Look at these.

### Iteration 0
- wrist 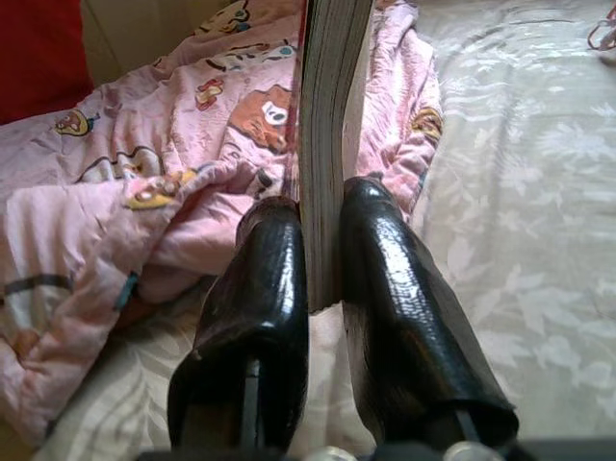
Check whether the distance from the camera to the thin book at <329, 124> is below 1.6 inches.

Nope

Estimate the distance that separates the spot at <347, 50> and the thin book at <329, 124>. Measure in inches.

0.5

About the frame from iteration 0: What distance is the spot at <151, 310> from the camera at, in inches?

15.2

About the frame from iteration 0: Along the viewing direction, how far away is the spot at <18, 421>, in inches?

11.8


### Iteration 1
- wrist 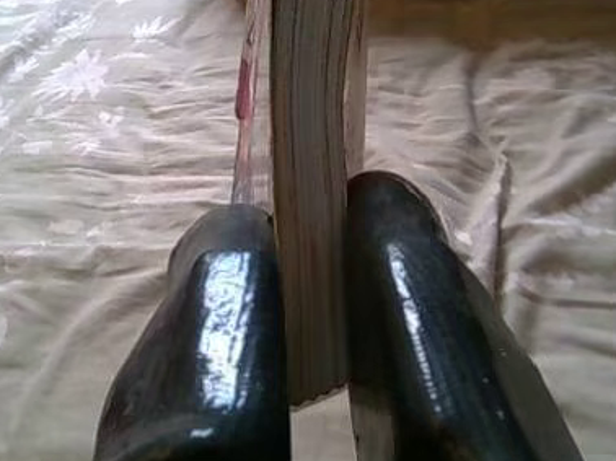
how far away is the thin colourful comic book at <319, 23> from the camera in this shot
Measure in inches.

3.3

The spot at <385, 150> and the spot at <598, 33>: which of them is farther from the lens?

spot at <598, 33>

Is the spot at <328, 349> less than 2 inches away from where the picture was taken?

Nope

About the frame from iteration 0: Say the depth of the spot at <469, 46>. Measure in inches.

31.8


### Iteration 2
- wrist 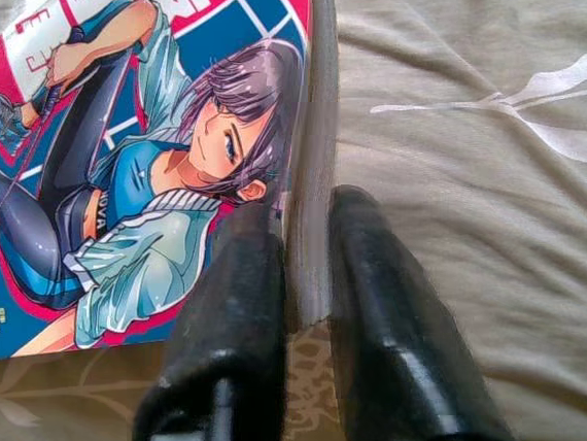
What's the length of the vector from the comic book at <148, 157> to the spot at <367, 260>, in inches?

4.3

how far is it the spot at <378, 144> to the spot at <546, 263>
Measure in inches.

3.5

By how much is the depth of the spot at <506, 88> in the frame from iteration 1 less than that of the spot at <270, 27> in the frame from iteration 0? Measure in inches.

18.0


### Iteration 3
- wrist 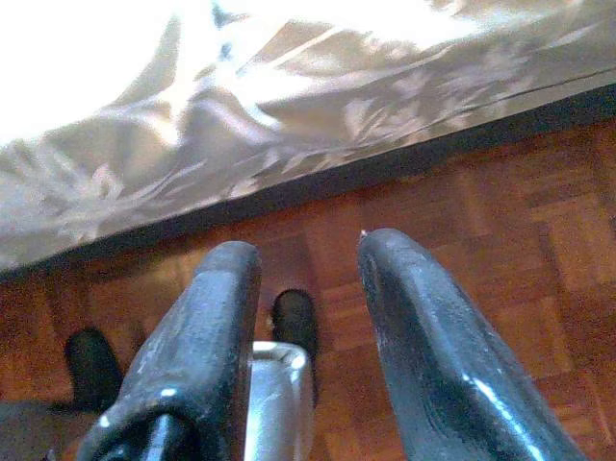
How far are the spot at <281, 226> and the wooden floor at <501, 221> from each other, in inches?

15.3


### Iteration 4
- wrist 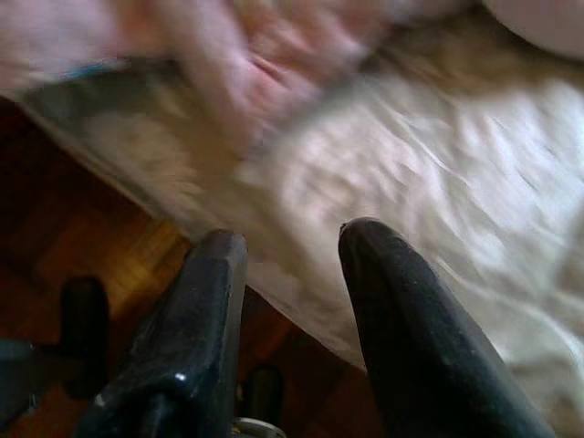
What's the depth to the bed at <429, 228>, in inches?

10.1

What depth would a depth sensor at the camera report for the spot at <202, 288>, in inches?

2.6

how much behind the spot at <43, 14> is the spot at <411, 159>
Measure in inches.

2.3


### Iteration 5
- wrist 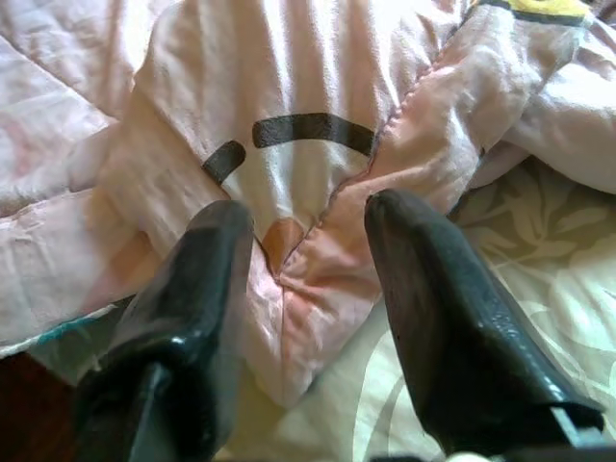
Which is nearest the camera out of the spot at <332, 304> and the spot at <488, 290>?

spot at <488, 290>

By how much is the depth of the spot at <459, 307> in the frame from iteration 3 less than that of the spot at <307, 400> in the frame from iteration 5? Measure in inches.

4.8

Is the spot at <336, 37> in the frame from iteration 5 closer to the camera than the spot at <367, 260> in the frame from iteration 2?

Nope

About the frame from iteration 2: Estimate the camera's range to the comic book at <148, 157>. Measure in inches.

5.9

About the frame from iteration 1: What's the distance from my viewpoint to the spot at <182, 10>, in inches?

29.0

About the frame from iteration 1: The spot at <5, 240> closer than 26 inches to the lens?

Yep

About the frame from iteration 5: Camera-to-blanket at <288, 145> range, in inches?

6.3

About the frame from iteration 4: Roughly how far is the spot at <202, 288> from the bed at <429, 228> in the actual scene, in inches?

8.8

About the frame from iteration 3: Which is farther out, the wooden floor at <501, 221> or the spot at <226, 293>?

wooden floor at <501, 221>

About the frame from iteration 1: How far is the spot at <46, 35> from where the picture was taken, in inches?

28.9

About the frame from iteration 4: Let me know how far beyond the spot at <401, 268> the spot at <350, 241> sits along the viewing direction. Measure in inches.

1.0

